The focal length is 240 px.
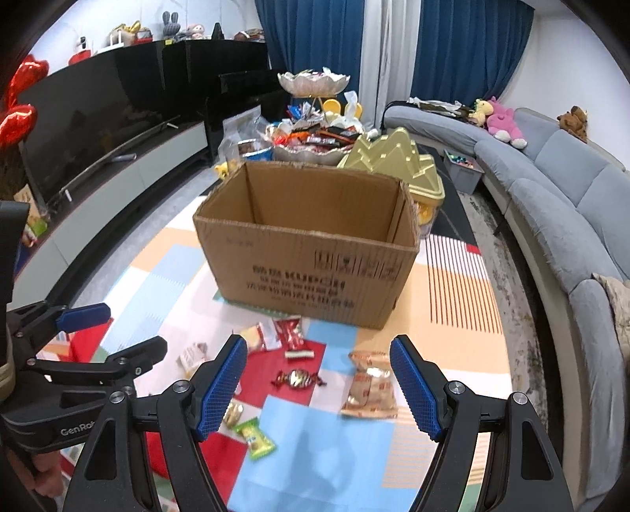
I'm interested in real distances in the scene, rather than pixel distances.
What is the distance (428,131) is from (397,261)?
1.82 meters

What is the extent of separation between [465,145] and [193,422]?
81.59 inches

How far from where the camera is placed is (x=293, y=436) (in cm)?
22.1

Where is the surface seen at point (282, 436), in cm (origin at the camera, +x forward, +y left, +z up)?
(22.1, 3.9, -18.1)

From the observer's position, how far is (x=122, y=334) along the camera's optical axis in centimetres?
28.6

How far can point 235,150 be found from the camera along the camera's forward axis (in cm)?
44.5

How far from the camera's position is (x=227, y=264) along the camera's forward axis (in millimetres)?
272

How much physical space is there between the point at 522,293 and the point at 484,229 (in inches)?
18.70

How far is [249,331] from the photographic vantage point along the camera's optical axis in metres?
0.30

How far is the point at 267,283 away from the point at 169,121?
1.85 metres

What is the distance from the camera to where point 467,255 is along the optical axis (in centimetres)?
42.9

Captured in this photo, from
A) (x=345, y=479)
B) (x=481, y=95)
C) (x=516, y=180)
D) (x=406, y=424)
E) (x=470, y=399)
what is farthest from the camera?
(x=481, y=95)

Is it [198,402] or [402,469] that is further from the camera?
[402,469]

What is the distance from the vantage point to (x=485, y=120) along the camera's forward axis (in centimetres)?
162.4

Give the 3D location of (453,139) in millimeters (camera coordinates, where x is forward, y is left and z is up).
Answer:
(1449, -1028, 1009)

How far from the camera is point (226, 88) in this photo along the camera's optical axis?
1.27 metres

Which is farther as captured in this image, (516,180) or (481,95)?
(481,95)

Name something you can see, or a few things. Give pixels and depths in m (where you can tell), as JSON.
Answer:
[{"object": "golden pouch", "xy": [370, 390], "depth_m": 0.226}, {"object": "curved grey fabric sofa", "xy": [559, 197]}, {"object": "open brown corrugated cardboard box", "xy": [311, 272], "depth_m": 0.250}]
